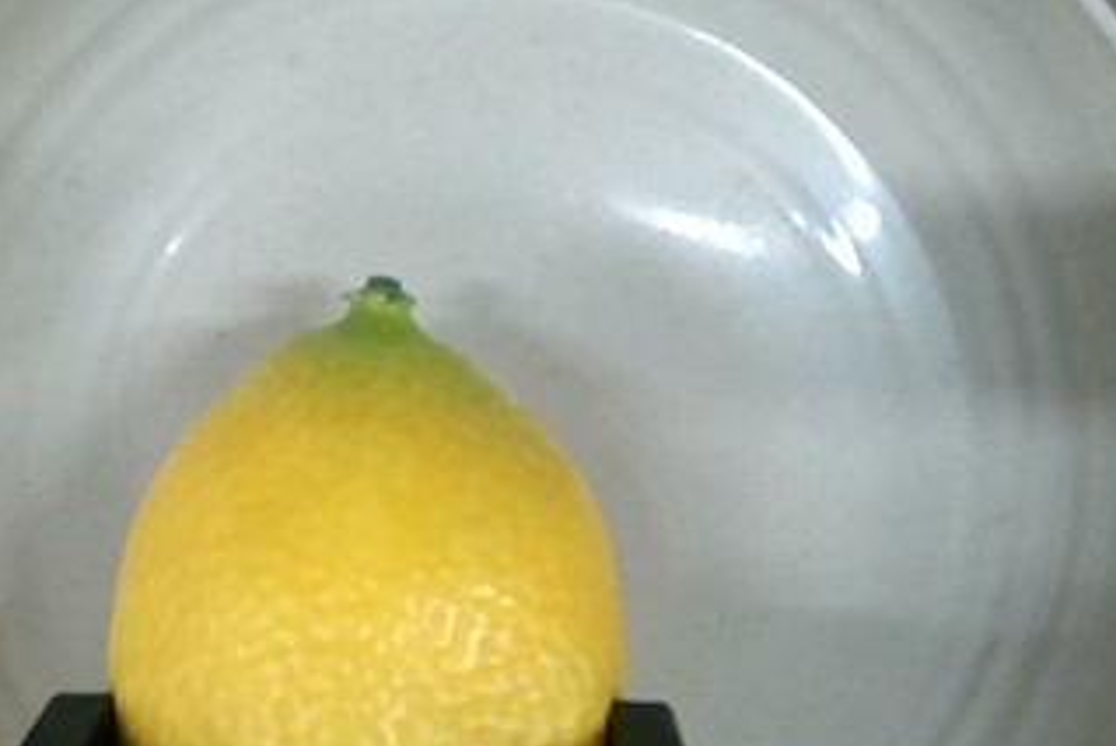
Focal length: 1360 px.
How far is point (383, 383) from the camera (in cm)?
15.1
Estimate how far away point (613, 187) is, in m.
0.191
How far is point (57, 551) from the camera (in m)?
0.186
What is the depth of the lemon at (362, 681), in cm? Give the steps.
Real span ~ 5.5 cm
Edges: (110, 681), (620, 681)
Apparent span = 620 - 110 = 510 px
Depth = focal length * real span / apparent span = 1360 * 5.5 / 510 = 14.7 cm
